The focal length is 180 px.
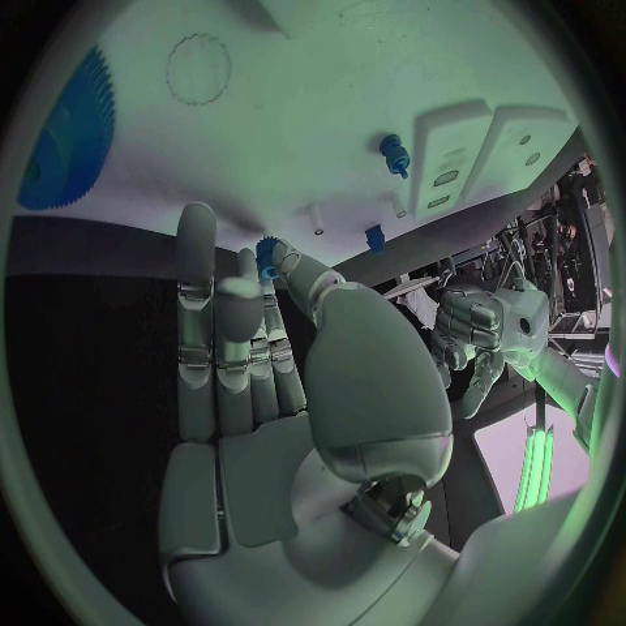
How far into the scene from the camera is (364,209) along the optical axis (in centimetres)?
14.6

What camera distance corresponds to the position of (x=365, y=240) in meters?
0.22

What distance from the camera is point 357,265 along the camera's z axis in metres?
0.32

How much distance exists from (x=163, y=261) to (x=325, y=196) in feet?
0.49

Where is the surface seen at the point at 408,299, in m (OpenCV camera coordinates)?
(0.911, -0.102, 1.447)

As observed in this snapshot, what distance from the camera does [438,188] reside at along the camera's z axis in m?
0.12

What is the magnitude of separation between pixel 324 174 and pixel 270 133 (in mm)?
43

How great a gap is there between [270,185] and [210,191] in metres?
0.04

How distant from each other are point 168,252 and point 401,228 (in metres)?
0.26

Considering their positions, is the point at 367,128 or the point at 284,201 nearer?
the point at 367,128

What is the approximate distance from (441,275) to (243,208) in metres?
1.60

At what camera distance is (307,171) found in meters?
0.09

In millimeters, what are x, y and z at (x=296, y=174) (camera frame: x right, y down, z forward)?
(-7, -66, 92)

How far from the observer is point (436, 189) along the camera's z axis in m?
0.12

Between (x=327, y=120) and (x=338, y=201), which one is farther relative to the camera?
(x=338, y=201)

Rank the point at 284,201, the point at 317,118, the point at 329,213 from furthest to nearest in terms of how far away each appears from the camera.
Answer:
the point at 329,213 → the point at 284,201 → the point at 317,118

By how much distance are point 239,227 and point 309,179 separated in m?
0.06

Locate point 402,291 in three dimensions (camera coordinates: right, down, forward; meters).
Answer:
(0.832, -0.155, 1.428)

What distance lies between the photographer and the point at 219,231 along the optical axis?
11.8 cm

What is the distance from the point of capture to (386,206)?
14.8 cm

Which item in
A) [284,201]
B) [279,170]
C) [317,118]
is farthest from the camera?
[284,201]

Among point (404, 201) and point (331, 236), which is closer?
point (404, 201)

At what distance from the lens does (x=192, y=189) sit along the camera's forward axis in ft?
0.25
